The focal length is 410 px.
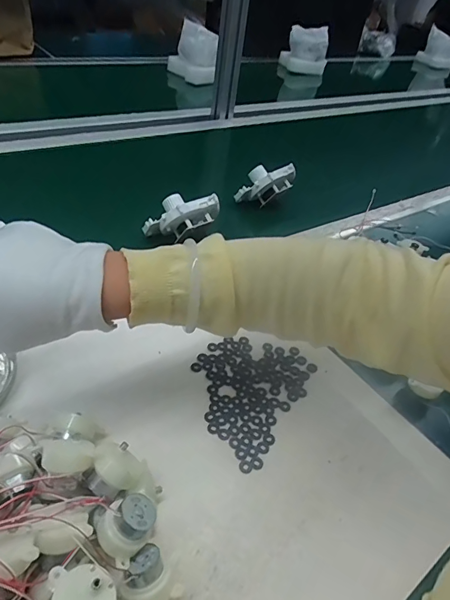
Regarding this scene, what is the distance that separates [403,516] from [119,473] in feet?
0.74

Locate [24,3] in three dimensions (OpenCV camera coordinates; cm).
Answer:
(-47.7, -70.6, 96.9)

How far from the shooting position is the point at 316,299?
30.6 cm

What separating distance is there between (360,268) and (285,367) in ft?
0.51

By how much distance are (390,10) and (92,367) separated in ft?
7.57

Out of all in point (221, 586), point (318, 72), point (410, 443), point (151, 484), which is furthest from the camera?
point (318, 72)

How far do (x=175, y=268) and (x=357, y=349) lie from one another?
0.496 feet

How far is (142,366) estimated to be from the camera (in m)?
0.40

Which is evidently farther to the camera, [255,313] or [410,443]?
[410,443]

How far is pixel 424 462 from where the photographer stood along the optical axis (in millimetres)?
363

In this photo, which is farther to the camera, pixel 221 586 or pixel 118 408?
pixel 118 408

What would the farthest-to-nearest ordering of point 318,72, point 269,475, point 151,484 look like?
point 318,72 > point 269,475 > point 151,484

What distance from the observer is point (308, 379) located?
0.41 meters

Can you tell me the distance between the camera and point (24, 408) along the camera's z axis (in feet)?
1.12

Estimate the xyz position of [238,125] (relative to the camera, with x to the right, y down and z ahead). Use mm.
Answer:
(31, -405, 945)

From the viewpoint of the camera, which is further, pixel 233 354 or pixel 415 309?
pixel 233 354

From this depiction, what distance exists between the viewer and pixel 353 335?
1.013 ft

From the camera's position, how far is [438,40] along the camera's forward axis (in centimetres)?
144.2

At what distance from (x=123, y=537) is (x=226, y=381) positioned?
0.18 m

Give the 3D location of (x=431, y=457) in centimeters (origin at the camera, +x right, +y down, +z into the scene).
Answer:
(18.6, 14.2, 36.8)

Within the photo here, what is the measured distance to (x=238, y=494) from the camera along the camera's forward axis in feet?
1.05

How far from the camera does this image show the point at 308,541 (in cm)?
30.2

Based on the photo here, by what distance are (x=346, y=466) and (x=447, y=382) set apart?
119 mm
